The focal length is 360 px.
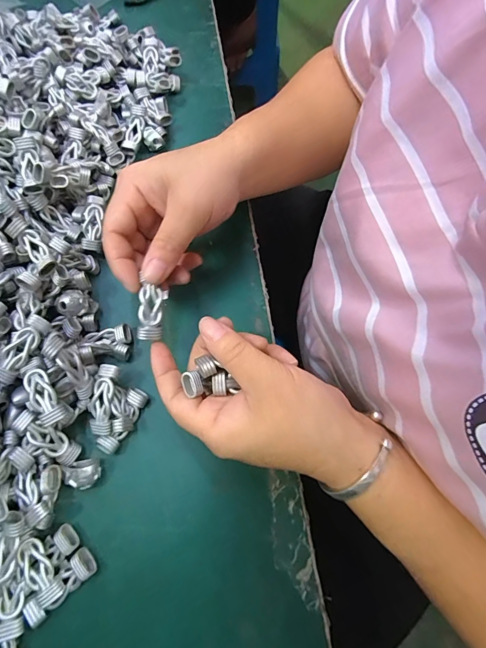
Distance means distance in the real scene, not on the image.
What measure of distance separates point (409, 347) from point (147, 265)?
16.2 cm

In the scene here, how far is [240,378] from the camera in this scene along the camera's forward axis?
207 mm

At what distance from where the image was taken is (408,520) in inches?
8.20

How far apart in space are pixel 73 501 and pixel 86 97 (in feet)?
1.105

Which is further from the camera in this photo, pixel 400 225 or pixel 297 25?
pixel 297 25

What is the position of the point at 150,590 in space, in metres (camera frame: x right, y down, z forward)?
(-0.059, 0.163, 0.231)

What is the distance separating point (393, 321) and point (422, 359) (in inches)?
1.56

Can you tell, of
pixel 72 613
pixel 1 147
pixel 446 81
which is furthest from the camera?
pixel 1 147

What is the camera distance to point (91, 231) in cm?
27.8

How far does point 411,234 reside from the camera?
0.763 feet

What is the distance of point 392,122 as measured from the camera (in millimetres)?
217

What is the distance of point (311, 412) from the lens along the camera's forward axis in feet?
0.653

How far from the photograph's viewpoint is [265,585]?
23.6cm

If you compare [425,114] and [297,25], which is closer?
[425,114]

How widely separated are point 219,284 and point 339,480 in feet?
0.536

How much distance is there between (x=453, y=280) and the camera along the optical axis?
0.707 ft

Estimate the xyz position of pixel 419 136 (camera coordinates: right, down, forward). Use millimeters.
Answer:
(98, -108, 212)

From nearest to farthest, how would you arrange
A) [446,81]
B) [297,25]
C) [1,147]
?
[446,81] → [1,147] → [297,25]

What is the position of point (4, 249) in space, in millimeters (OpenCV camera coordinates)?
(-170, -54, 237)

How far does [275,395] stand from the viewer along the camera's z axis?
20.1 centimetres

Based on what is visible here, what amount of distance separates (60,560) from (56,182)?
259mm

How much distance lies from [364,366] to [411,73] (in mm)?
173

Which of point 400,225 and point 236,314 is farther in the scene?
point 236,314
